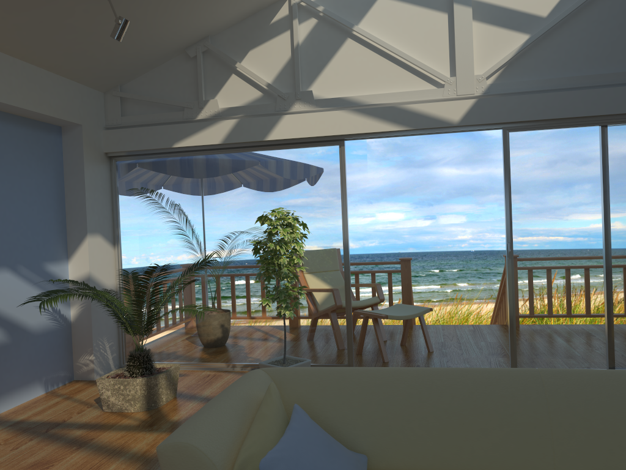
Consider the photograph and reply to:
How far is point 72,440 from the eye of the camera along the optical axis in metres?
3.33

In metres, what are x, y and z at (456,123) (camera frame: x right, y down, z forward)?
(1.14, -0.89, 4.31)

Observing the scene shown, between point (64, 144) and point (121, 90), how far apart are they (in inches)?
29.0

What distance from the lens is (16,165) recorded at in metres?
4.14

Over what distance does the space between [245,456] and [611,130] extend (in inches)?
151

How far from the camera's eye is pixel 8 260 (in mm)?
4032

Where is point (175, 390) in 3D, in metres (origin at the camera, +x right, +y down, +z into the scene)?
(-1.04, 1.17, 4.11)

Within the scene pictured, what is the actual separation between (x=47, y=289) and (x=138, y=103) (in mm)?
1824

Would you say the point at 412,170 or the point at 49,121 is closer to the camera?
the point at 49,121

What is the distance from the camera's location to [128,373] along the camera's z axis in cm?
391

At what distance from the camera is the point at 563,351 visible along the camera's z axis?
4.26m

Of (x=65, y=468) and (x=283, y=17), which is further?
(x=283, y=17)

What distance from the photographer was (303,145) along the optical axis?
4.67 meters

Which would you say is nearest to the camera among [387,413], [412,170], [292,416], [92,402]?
[292,416]

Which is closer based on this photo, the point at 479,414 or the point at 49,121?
the point at 479,414

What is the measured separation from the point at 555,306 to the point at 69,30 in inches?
164

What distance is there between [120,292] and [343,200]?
7.41 ft

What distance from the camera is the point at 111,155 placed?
16.3 feet

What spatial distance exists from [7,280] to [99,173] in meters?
1.28

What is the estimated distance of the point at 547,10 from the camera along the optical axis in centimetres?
424

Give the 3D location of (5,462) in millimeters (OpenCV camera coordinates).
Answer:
(-1732, 1278, 3051)

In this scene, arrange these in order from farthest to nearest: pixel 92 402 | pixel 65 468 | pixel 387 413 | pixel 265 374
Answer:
1. pixel 92 402
2. pixel 65 468
3. pixel 265 374
4. pixel 387 413

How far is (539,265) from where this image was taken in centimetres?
428
